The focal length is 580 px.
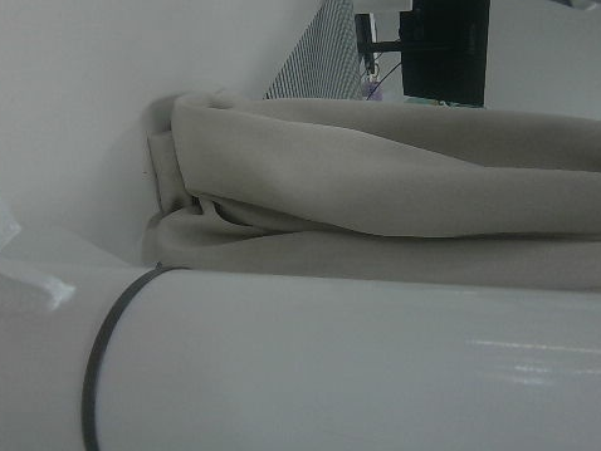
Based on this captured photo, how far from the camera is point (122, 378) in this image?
0.275 meters

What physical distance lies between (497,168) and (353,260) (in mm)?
186

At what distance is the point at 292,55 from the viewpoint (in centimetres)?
116.2

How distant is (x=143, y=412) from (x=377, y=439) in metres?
0.107

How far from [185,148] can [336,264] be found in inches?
8.32

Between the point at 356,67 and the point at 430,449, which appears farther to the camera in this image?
the point at 356,67

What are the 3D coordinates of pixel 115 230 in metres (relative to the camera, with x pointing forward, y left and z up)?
(0.620, 0.195, -0.005)

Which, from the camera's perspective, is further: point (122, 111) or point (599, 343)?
point (122, 111)

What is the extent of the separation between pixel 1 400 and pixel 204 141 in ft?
1.255

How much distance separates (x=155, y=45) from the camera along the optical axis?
682 millimetres

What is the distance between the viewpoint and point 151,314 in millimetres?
289

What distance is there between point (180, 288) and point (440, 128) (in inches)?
17.87

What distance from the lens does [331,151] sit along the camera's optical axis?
2.039 ft

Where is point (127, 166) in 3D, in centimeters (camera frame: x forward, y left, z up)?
(63.8, 18.8, 6.5)

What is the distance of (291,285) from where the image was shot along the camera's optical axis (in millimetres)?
300

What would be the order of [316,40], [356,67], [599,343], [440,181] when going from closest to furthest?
[599,343]
[440,181]
[316,40]
[356,67]

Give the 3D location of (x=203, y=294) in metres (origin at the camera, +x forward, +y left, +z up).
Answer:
(0.298, 0.049, -0.035)

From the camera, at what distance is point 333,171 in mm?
615

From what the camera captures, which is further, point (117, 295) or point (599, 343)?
point (117, 295)

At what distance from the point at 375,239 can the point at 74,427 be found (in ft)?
1.361

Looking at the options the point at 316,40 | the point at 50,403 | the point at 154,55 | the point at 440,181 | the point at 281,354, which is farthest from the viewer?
the point at 316,40

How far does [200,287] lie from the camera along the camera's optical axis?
305 millimetres

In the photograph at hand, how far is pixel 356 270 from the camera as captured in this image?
63.7 cm
